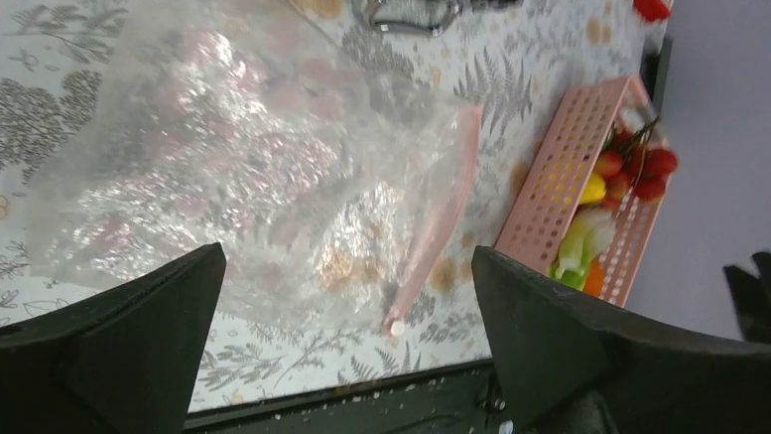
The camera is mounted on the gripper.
Prompt: Sideways adjustment for the pink basket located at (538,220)? Use inches.
Response: 8.7 inches to the right.

Prompt: Would the hand remain short of the pink basket following a 20 inches forward move along its axis?
Response: No.

